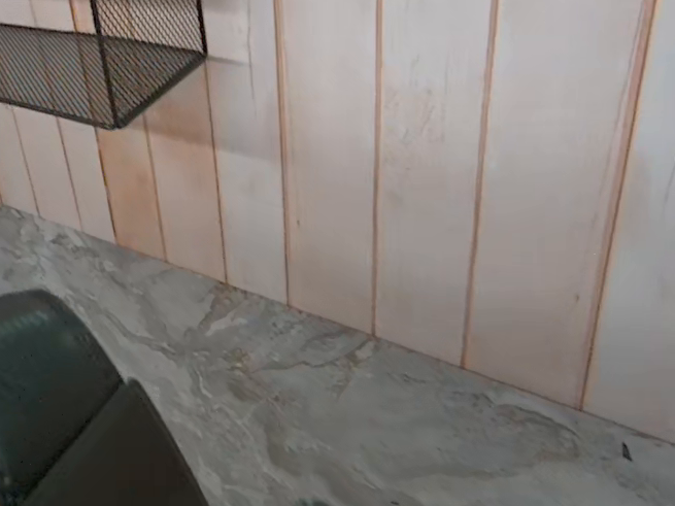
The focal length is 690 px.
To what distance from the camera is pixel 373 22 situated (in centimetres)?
49.2

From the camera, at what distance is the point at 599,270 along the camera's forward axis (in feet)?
1.755

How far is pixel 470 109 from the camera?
50.6 cm

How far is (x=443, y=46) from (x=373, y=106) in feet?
0.219

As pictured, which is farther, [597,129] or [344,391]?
[344,391]

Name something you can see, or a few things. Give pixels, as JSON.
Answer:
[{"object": "belt", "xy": [103, 505]}]

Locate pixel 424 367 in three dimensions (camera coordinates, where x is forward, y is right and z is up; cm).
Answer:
(62.1, 5.8, -8.1)

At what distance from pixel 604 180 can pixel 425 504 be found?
229 mm

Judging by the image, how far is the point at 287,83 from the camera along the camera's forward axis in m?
0.544

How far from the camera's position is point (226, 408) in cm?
58.5

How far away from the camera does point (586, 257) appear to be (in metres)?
0.534

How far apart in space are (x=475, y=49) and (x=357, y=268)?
0.678ft

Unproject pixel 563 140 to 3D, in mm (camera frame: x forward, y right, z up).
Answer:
(495, 131, 70)

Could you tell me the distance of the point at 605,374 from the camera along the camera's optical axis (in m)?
0.577

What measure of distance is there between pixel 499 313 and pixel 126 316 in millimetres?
324

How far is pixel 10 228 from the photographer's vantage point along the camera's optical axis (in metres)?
0.773

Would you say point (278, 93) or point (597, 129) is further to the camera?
point (278, 93)

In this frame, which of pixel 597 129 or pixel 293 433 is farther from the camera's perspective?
pixel 293 433
